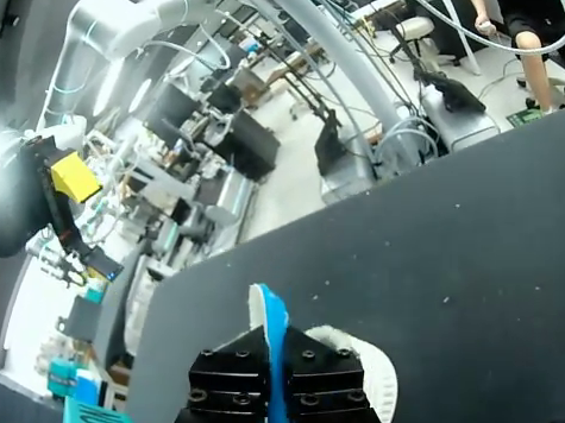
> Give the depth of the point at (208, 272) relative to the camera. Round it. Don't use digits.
forty-one centimetres
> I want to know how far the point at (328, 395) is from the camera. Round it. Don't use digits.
six centimetres
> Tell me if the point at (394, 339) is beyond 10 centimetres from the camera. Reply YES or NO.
YES
